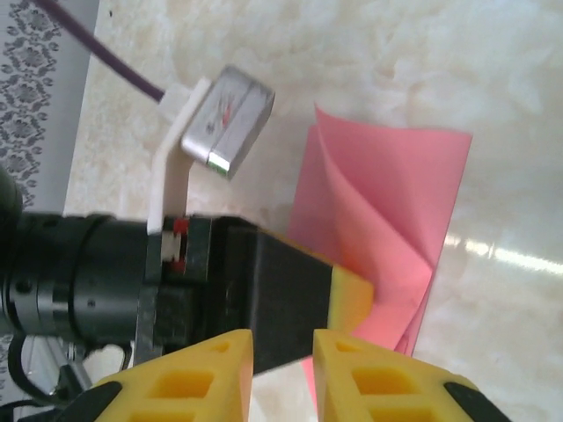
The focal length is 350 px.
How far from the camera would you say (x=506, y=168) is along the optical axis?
139 millimetres

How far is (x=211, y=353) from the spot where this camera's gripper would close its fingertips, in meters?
0.03

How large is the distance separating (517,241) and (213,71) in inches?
10.17

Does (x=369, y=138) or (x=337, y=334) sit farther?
(x=369, y=138)

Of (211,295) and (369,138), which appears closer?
(211,295)

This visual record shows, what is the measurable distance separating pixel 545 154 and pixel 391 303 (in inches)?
3.53

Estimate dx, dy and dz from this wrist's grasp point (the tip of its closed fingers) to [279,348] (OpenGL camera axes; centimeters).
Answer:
(-0.2, -1.5, -3.7)

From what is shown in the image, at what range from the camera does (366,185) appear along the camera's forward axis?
0.601 feet

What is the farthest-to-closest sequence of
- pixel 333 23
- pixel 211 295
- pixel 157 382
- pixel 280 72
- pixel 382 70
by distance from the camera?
pixel 280 72
pixel 333 23
pixel 382 70
pixel 211 295
pixel 157 382

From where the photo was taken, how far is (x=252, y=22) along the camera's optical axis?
0.26m

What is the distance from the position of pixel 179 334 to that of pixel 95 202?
0.42m

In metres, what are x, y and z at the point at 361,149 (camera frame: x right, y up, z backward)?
(0.043, 0.036, -0.187)

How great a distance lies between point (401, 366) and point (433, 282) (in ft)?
0.32

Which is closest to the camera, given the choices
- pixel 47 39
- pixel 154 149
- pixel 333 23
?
pixel 333 23

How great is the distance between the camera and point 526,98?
0.448 feet

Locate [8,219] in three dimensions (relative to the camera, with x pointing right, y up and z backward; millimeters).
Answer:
(-98, -2, -123)

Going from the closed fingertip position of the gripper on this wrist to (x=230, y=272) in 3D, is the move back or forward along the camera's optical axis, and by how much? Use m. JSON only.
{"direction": "forward", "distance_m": 0.034}

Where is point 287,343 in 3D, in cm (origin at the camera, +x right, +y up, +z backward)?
(0.2, -4.9, -13.1)

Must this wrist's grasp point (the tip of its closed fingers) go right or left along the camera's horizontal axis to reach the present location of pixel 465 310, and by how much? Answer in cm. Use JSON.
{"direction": "right", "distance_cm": 7.7}

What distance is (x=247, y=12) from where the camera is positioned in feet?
0.88

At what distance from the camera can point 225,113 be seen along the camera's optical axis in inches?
5.21

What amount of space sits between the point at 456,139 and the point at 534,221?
0.153 ft

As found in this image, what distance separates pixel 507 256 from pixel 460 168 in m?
0.04

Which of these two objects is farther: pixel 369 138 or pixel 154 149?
pixel 154 149

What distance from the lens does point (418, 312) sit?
0.521 feet

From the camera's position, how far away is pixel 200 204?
292 mm

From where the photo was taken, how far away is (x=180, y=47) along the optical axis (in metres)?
0.34
